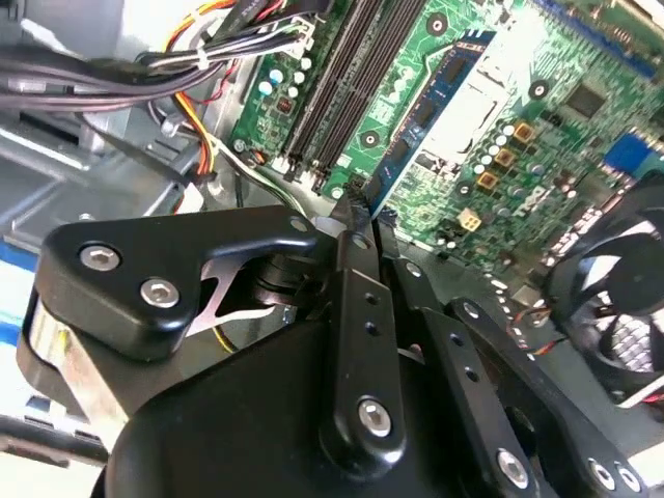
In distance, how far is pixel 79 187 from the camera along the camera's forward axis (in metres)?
0.18

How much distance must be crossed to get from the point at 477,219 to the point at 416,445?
23.5cm

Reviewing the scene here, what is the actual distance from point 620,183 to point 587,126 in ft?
0.15

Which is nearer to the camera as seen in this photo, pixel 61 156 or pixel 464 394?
pixel 464 394

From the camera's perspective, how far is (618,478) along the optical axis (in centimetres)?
7.8

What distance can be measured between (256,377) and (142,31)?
0.862ft

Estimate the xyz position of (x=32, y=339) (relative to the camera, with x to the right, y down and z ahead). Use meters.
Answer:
(-0.055, 0.017, 0.075)

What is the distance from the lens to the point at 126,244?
0.08 meters

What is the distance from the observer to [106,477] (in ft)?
0.17

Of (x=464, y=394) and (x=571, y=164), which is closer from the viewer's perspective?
(x=464, y=394)

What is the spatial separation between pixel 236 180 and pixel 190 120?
5.9 cm

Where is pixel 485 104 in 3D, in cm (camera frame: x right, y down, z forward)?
(9.3, -8.6, 24.6)

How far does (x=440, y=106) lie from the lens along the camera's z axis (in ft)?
0.48

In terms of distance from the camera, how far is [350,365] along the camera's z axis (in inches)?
2.79

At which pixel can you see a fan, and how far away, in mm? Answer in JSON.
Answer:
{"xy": [612, 301], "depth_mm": 212}

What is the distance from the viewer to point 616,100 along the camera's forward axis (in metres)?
0.25

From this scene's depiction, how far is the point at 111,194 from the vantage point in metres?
0.18

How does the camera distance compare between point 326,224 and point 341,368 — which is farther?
point 326,224
